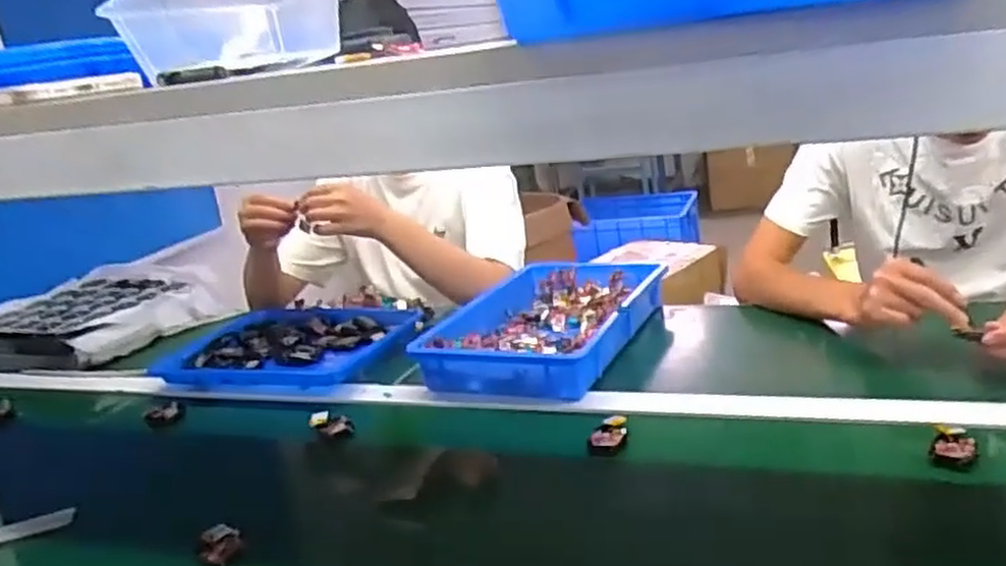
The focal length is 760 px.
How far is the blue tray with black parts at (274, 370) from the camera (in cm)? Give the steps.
Edges: (151, 372), (420, 314)
Actual size ≈ 41.2 cm
Apparent size = √((420 − 151)² + (372 − 314)²) = 275 px
Depth = focal length × actual size / apparent size = 760 × 41.2 / 275 = 113.9 cm
